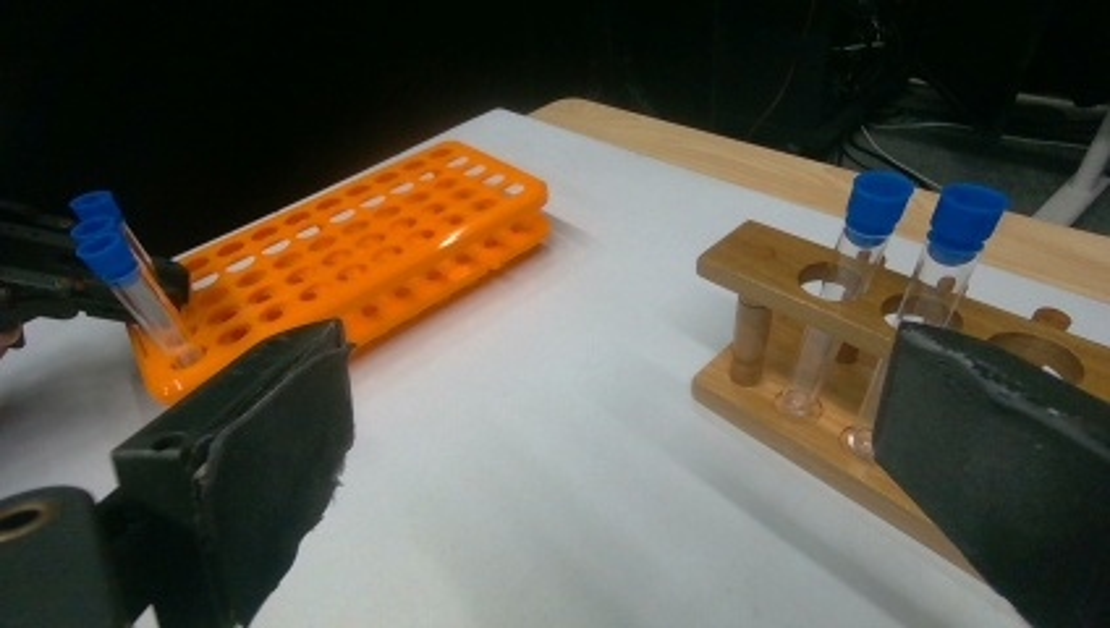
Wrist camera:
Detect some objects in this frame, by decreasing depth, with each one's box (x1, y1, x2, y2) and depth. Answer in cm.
- orange test tube rack: [131, 141, 550, 403]; 33.0 cm
- wooden test tube rack: [691, 222, 1110, 573]; 20.9 cm
- test tube with blue cap: [778, 170, 914, 419]; 16.6 cm
- test tube with blue cap: [843, 183, 1011, 458]; 15.7 cm

